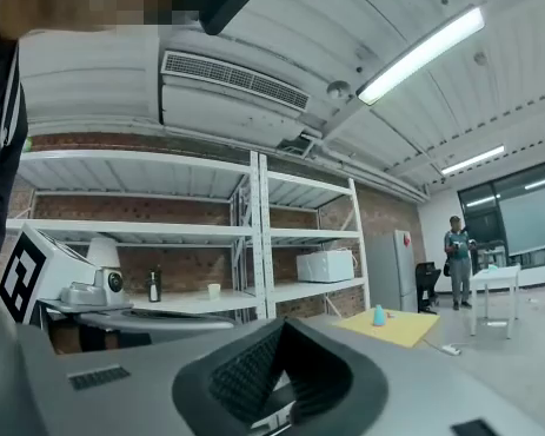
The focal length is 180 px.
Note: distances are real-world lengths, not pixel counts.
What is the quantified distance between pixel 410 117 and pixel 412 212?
2938 millimetres

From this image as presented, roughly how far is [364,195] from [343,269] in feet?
6.702

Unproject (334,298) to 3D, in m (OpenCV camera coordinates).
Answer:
(0.801, 1.042, 2.064)

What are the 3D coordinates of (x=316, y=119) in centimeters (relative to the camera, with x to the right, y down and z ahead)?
(52.5, -123.4, 203.2)

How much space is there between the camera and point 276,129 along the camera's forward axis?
1753 millimetres

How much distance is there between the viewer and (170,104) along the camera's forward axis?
4.280ft

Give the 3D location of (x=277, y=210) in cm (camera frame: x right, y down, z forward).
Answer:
(5.3, -8.6, 198.1)

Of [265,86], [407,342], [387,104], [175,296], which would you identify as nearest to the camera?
[407,342]

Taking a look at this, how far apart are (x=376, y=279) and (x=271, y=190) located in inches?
74.83

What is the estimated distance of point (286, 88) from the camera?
1392 millimetres

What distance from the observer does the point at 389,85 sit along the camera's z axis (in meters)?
1.090

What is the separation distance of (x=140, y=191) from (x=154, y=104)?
844mm

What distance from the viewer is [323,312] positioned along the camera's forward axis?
1.904 m

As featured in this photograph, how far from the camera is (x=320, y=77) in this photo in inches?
58.24

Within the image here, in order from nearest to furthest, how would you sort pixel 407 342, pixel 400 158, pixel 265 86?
pixel 407 342, pixel 265 86, pixel 400 158

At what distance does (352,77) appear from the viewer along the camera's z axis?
1.434m

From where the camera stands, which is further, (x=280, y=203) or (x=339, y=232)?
(x=280, y=203)

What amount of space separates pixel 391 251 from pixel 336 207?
975 mm

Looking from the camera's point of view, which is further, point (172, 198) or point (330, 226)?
point (330, 226)

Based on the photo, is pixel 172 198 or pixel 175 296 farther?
pixel 172 198

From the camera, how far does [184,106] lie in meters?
1.358

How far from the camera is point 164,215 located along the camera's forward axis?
1461mm

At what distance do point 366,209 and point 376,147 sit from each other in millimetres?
1046
